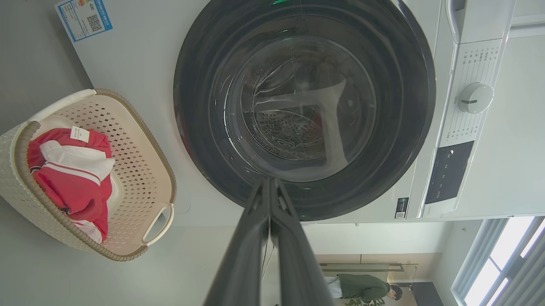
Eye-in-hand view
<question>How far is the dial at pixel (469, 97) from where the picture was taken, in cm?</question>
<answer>32.0 centimeters</answer>
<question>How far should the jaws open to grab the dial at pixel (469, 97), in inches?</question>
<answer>1.8 inches</answer>
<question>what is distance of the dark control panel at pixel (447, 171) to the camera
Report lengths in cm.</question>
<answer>39.3 centimeters</answer>
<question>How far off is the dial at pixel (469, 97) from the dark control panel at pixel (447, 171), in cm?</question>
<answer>14.6 centimeters</answer>
